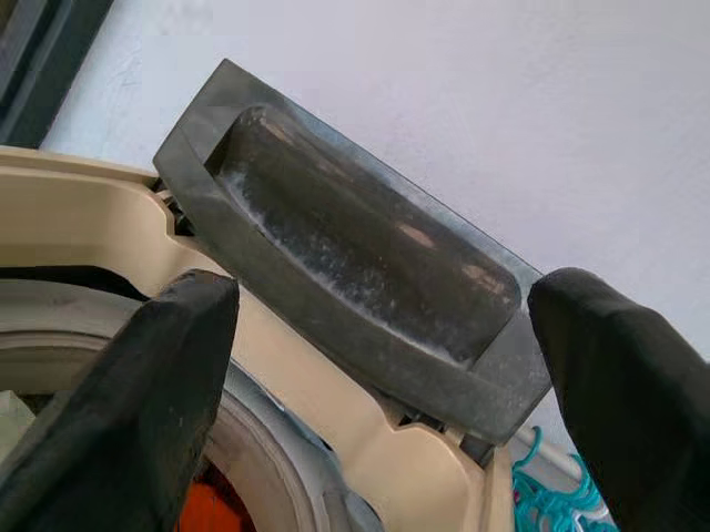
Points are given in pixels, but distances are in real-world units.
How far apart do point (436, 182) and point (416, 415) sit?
30.0 centimetres

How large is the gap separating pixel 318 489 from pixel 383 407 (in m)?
0.116

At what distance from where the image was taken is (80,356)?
451 millimetres

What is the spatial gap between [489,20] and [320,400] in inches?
19.01

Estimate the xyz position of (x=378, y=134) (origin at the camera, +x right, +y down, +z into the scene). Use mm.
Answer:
(30, -166, 597)

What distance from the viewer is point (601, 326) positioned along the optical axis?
74 mm

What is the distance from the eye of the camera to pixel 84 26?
700 millimetres

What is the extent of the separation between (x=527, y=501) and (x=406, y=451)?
0.160m

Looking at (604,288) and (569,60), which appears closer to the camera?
(604,288)

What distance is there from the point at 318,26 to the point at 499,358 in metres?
0.495

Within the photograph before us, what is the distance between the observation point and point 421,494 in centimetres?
36.0

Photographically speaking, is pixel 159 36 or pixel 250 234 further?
pixel 159 36

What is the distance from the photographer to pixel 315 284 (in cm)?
42.7

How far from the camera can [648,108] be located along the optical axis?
0.491 m

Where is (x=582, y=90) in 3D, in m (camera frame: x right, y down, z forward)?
(0.259, -0.193, 0.512)

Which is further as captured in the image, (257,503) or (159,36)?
(159,36)

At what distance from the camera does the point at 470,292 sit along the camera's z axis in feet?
1.295

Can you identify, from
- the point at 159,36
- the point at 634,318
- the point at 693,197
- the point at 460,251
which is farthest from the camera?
the point at 159,36

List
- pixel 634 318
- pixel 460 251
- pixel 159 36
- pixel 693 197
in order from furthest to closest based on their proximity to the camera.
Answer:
pixel 159 36, pixel 693 197, pixel 460 251, pixel 634 318

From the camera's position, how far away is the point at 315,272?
1.448 ft

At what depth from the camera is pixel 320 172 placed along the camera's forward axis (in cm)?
43.6

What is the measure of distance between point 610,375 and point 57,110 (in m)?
0.892

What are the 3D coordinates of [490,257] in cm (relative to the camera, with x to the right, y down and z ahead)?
(11.9, -0.2, 39.7)
